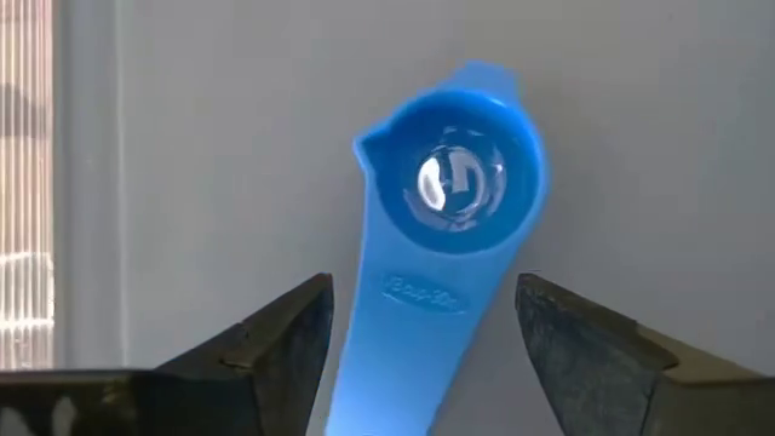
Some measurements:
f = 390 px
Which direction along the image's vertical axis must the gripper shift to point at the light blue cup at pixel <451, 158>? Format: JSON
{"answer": "up"}
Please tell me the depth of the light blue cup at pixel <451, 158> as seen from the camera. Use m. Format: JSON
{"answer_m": 0.112}
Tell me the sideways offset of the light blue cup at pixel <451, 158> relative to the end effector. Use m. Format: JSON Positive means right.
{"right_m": 0.007}
